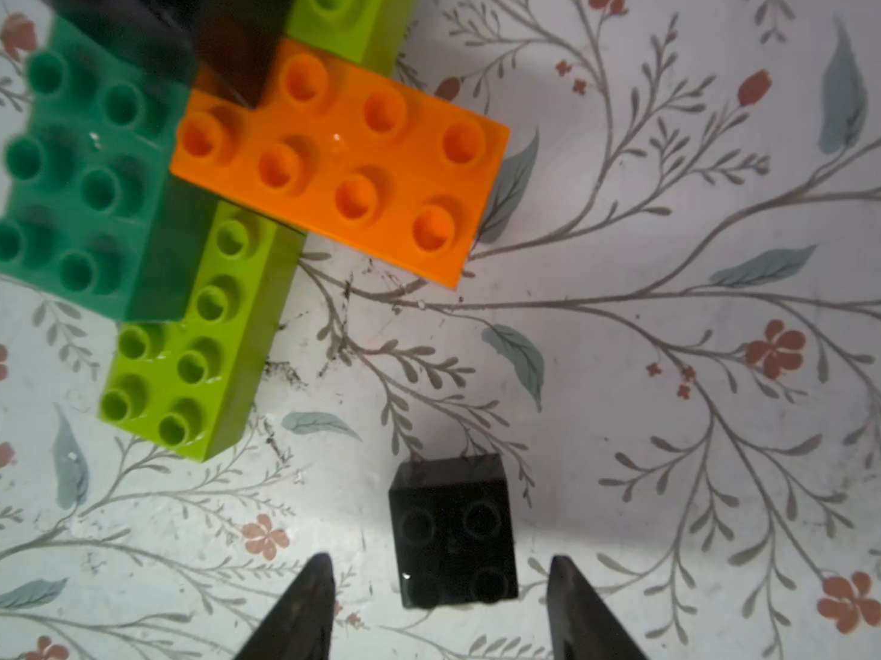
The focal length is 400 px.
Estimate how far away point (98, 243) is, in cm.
8.5
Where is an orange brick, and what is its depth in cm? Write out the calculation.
Pixel: (358, 159)
Edge pixels: (192, 93), (483, 208)
Size in the image = sqrt((483 - 192)^2 + (208 - 93)^2) = 313 px
True size ≈ 6.2 cm
Depth = focal length * true size / size in the image = 400 * 6.2 / 313 = 7.9 cm
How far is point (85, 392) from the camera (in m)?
0.130
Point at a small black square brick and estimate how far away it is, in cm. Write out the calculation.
Pixel: (447, 495)
Edge pixels: (394, 538), (511, 525)
Size in the image = sqrt((511 - 394)^2 + (538 - 525)^2) = 118 px
True size ≈ 3.0 cm
Depth = focal length * true size / size in the image = 400 * 3.0 / 118 = 10.2 cm
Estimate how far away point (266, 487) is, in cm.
12.9
